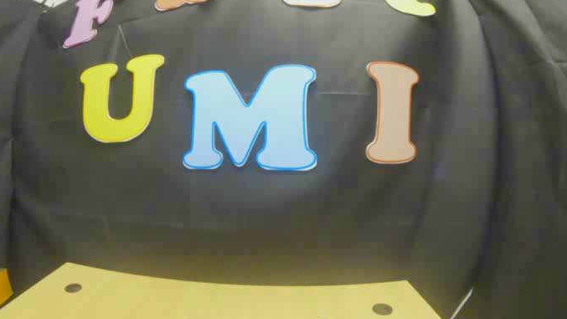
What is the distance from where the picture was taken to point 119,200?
0.706 metres

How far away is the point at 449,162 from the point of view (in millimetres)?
688

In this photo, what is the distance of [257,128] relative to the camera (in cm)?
71.5

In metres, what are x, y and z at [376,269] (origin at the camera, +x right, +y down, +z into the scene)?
(0.289, 0.363, 0.716)

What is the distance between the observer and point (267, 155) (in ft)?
2.339

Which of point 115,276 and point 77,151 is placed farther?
point 77,151

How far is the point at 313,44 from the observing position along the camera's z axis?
717mm

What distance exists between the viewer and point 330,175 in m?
0.710

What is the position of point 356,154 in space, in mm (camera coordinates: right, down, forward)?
(197, -19, 712)

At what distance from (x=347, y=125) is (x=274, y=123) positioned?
0.648ft

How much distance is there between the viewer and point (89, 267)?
0.638 meters

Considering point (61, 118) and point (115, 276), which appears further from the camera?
point (61, 118)

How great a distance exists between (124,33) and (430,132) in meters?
1.030

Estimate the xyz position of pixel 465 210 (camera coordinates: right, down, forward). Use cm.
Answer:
(56.6, 15.0, 68.3)

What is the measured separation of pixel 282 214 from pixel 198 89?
46.6 centimetres

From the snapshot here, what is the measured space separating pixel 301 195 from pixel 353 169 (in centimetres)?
16.2

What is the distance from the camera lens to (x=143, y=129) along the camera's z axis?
712mm

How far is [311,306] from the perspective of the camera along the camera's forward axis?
58.0cm

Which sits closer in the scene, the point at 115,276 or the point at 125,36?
the point at 115,276

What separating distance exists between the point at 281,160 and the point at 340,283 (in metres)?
0.452

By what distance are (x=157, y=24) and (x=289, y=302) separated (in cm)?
102.9
